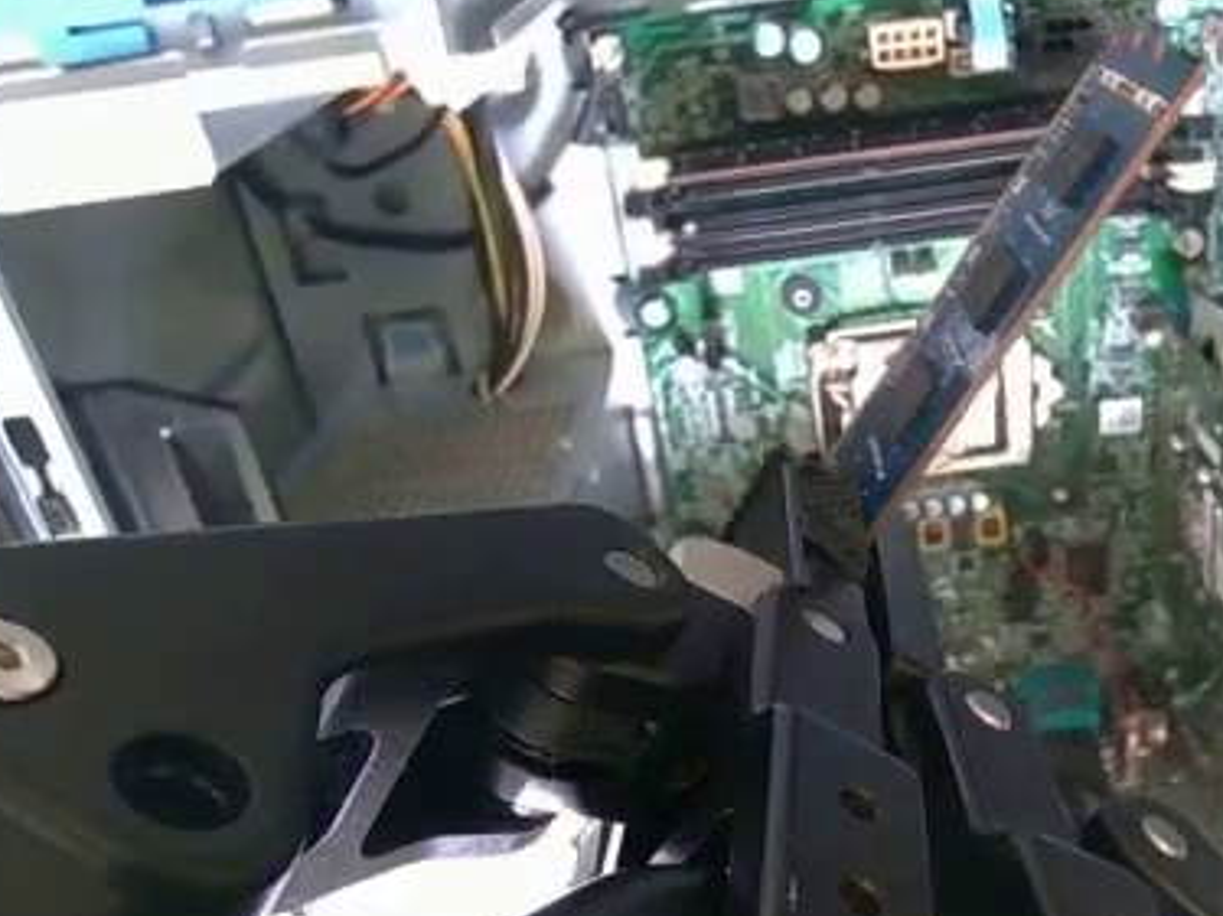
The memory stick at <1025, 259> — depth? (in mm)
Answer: 144 mm
